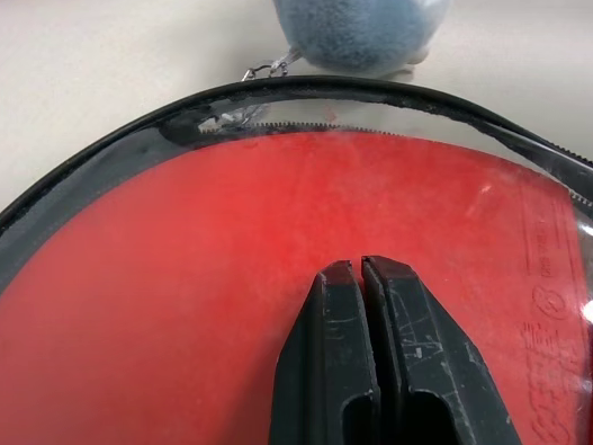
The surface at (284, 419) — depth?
Approx. 6.0 cm.
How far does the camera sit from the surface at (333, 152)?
Approx. 13.4 cm.
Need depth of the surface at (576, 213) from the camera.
Approx. 11.4 cm.
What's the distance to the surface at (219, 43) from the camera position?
Approx. 23.0 cm.
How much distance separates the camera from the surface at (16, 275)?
Approx. 11.9 cm.
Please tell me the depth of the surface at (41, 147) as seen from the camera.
Approx. 18.8 cm.
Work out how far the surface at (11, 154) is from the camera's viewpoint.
Approx. 18.5 cm.
